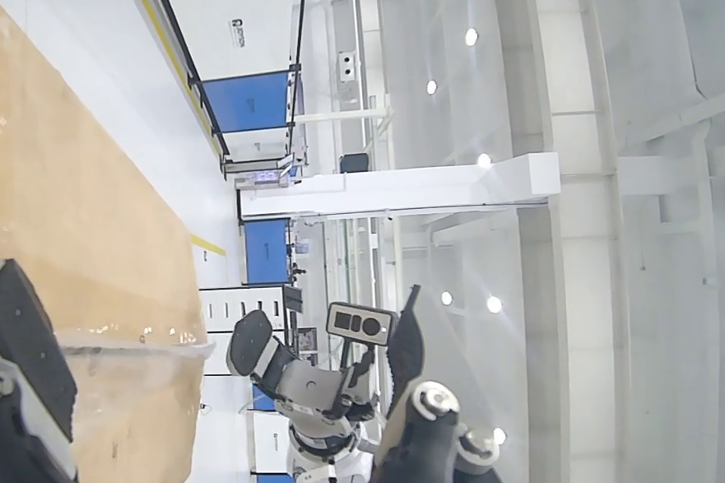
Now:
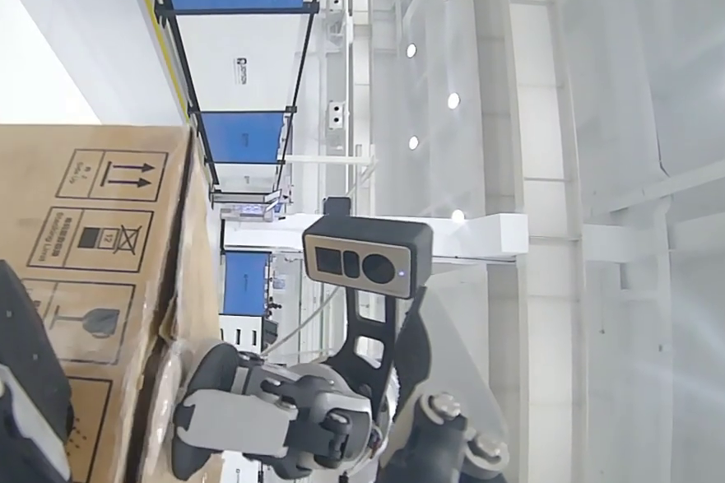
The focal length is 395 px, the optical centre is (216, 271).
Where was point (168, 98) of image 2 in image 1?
[165, 72]
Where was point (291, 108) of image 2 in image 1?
[295, 66]
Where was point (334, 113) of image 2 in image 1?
[345, 64]
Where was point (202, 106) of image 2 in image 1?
[203, 76]
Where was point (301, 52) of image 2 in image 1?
[299, 4]
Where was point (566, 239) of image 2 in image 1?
[600, 175]
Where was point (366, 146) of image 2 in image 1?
[381, 96]
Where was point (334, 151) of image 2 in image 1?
[348, 106]
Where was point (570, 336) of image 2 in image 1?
[609, 277]
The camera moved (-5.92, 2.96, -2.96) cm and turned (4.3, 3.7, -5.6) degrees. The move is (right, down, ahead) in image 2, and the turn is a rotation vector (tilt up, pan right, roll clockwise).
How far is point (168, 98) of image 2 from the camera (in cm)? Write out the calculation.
Same point in image 1: (165, 72)
Lens distortion: small
Without the rotation = (165, 72) rotated by (-4.3, -3.7, 5.6) degrees = (159, 101)
Disparity in x = 159 - 168 = -9 px, too small to triangulate
Depth: about 311.2 cm
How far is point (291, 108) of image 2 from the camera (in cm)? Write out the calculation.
Same point in image 1: (295, 66)
Lens distortion: small
Without the rotation = (295, 66) rotated by (-4.3, -3.7, 5.6) degrees = (284, 111)
Disparity in x = 284 - 291 = -7 px, too small to triangulate
Depth: about 365.4 cm
